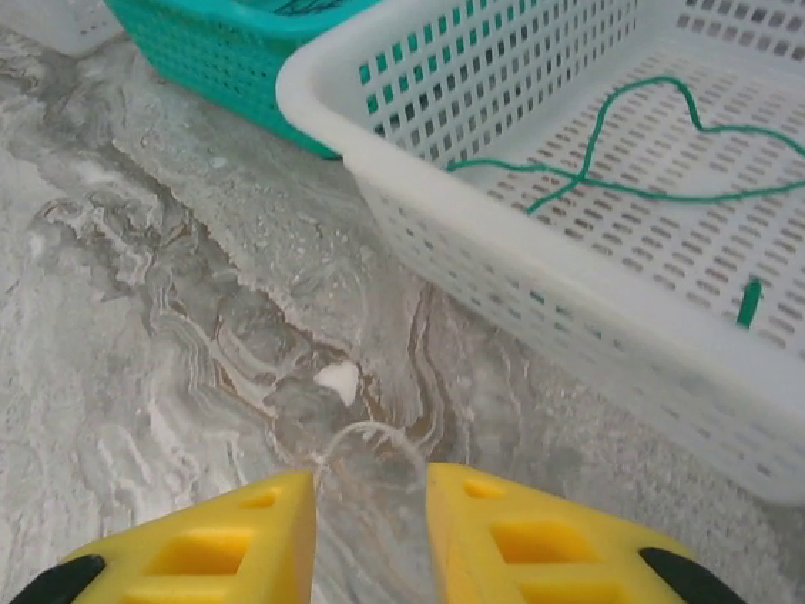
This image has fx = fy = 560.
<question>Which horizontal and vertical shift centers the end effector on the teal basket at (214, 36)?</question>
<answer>left 0.080 metres, up 0.065 metres</answer>
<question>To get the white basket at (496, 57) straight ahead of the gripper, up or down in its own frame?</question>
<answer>up</answer>
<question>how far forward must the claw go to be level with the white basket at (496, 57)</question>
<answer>0.244 metres</answer>
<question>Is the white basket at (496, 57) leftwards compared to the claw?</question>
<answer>no</answer>
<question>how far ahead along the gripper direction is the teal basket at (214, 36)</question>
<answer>0.255 metres</answer>
